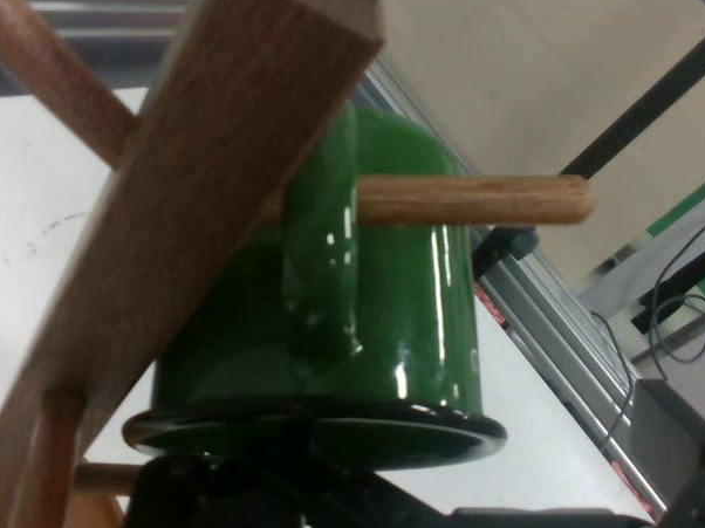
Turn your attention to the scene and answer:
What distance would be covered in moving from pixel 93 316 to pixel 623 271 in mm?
889

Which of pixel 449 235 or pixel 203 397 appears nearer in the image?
pixel 203 397

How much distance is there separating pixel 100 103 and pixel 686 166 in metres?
0.727

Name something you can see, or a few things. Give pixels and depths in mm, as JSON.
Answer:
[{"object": "green mug", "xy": [390, 314], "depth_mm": 146}, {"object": "round wooden peg", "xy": [472, 199], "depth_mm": 129}]

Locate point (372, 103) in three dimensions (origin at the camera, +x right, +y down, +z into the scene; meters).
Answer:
(0.025, -0.200, 0.882)

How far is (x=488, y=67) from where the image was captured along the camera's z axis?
0.834m

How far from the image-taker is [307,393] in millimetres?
137

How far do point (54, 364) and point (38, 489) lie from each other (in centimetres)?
2.9

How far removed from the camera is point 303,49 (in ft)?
0.312

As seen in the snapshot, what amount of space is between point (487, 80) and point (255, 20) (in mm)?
790

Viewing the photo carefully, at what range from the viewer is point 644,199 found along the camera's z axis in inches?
30.02

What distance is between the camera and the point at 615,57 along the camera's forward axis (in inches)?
29.32

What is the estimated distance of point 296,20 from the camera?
0.302 feet

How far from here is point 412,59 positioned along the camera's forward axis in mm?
893

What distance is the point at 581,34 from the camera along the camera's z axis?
2.488 ft

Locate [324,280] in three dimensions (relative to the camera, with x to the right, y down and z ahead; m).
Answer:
(-0.005, 0.003, 0.126)

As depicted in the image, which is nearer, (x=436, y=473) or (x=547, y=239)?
(x=436, y=473)

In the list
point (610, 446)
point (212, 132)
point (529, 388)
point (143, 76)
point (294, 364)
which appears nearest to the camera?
point (212, 132)
